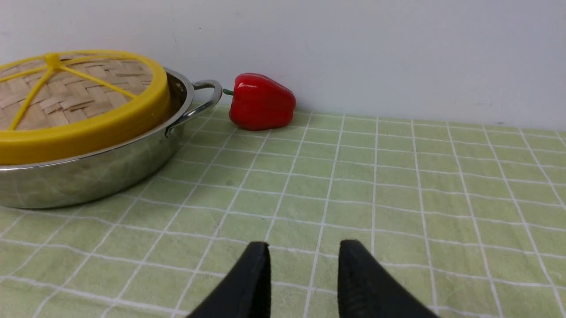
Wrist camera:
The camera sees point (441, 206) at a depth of 34.9cm.
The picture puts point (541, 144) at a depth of 43.6cm.
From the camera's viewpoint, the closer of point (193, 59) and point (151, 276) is point (151, 276).
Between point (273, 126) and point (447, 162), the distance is 19.6cm.
